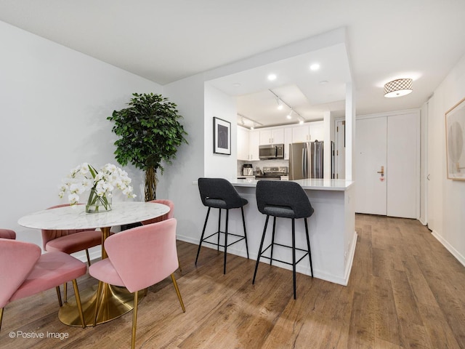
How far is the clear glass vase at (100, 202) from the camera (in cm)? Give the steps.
Edge pixels: (86, 204), (112, 204)
True size: about 20.4 cm
Apparent size = 112 - 86 = 26 px
Focal length: about 220 px
Depth = focal length * true size / apparent size = 220 * 20.4 / 26 = 172.6 cm
